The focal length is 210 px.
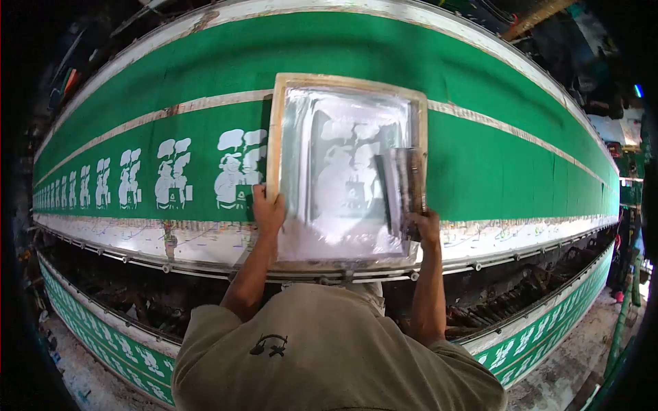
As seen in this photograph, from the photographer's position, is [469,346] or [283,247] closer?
[283,247]

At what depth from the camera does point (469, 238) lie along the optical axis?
0.696 metres

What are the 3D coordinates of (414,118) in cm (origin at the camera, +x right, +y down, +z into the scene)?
(25.0, -29.9, 59.6)

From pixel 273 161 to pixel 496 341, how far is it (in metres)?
1.450

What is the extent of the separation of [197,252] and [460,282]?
5.934 ft

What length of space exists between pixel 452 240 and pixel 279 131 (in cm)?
68.1

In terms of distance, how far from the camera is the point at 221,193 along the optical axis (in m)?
0.604

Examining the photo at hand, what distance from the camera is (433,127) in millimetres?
642

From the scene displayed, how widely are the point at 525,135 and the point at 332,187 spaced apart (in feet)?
3.251

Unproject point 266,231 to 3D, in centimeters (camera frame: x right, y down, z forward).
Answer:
(-16.5, 4.9, 47.7)

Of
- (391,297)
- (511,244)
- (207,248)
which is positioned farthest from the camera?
(391,297)

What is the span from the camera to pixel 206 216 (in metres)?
0.609

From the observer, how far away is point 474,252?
0.700 meters

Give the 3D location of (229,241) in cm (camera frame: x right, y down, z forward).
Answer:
(-34.7, 9.6, 61.5)

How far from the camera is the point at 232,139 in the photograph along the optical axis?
1.949 ft

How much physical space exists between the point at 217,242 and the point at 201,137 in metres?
0.364

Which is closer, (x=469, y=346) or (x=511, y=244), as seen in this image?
(x=511, y=244)

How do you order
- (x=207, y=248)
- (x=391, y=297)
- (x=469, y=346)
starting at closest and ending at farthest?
1. (x=207, y=248)
2. (x=469, y=346)
3. (x=391, y=297)

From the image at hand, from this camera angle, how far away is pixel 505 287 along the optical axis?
61.74 inches

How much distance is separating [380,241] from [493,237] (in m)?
0.528

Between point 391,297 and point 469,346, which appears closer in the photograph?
point 469,346

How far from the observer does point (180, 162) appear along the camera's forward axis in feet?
1.896

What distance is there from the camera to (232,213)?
24.22 inches
